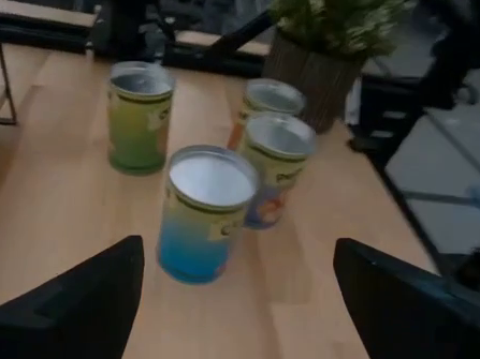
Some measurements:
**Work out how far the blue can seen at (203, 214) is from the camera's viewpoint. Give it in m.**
0.238 metres or so.

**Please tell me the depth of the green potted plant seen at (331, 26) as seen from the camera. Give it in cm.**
It's 40.4 centimetres away.

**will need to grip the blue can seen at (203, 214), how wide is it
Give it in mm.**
About 59 millimetres across.

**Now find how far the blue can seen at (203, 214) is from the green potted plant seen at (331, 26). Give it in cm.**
That's roughly 30.6 centimetres.

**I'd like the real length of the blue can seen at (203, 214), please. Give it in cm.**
I make the blue can seen at (203, 214) about 11.5 centimetres.

